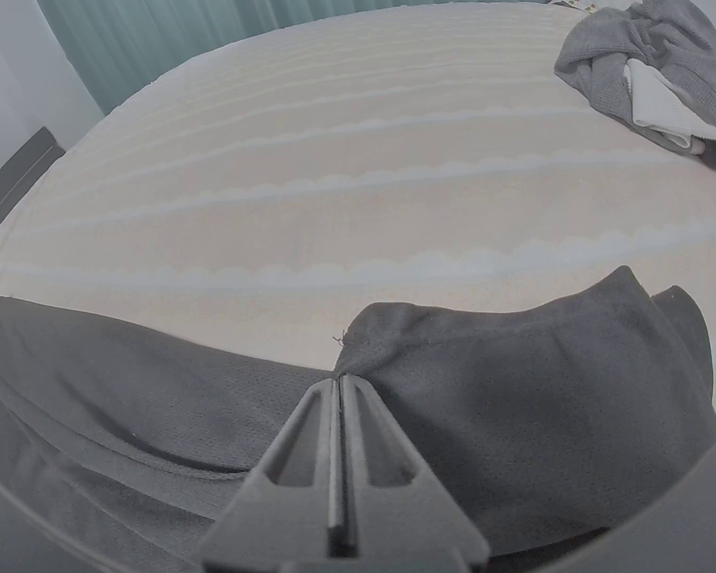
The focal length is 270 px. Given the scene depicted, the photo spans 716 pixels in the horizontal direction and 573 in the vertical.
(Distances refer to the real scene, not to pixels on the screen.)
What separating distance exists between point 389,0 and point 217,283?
4.734ft

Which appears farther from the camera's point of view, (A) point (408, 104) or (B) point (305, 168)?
(A) point (408, 104)

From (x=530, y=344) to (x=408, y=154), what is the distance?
152mm

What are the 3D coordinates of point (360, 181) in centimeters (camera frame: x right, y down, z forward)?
(0.3, -7.1, 17.9)

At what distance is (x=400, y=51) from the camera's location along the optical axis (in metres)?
0.327

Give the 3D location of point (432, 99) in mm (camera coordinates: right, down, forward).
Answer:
(78, -181, 228)

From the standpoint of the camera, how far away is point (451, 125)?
199mm

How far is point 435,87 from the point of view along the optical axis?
241 mm

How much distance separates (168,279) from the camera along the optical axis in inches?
6.34

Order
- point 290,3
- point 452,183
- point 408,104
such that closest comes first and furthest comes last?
point 452,183
point 408,104
point 290,3

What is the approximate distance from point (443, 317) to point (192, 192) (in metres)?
0.228

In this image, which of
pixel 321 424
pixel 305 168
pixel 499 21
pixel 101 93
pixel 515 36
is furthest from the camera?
pixel 101 93

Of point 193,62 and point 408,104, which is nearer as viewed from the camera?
point 408,104

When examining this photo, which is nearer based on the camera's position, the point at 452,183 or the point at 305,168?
the point at 452,183

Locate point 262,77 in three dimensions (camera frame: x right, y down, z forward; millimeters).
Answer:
(-161, -353, 363)

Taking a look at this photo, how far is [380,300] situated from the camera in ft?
0.437

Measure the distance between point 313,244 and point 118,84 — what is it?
91.39 inches

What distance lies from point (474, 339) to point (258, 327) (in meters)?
0.101

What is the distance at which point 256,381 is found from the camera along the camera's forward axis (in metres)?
0.107

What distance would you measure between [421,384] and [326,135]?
0.701ft

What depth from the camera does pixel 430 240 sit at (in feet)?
0.481

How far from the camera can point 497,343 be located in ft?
0.321

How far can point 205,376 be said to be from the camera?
0.109 metres
